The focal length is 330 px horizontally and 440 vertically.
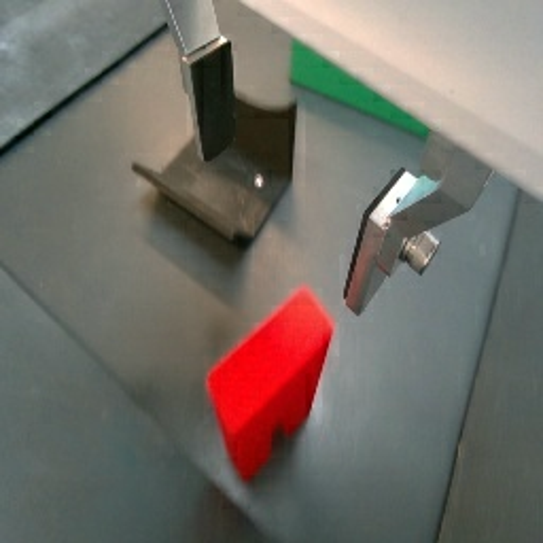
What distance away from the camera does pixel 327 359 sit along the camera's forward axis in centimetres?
26.9

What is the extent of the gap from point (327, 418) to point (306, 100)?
0.299 meters

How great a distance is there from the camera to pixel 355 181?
0.356 metres

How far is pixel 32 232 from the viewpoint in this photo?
326mm

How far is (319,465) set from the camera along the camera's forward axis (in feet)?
0.770

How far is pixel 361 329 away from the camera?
0.919 feet

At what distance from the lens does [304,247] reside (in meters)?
0.319

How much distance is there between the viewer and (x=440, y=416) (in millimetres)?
249

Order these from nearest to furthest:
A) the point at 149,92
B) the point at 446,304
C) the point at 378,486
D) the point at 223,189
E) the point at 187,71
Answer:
the point at 187,71
the point at 378,486
the point at 446,304
the point at 223,189
the point at 149,92

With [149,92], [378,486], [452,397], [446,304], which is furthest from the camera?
[149,92]

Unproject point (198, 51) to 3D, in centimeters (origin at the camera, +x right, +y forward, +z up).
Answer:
(-2.8, 14.0, 7.0)

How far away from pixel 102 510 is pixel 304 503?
126mm

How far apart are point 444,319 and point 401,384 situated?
64 mm

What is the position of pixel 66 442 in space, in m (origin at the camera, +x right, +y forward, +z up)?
(-0.118, 0.195, -0.076)

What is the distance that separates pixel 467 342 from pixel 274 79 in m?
0.328

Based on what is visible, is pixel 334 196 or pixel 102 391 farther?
pixel 334 196

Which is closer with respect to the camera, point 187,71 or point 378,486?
point 187,71

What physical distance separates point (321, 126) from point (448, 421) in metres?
0.272

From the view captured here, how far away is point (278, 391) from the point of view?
15.8 cm

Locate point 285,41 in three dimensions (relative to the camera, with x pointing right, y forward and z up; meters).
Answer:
(0.029, 0.481, 0.253)

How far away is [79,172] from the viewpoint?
1.189 feet

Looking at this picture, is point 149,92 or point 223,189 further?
point 149,92

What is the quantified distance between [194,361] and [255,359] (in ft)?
0.397
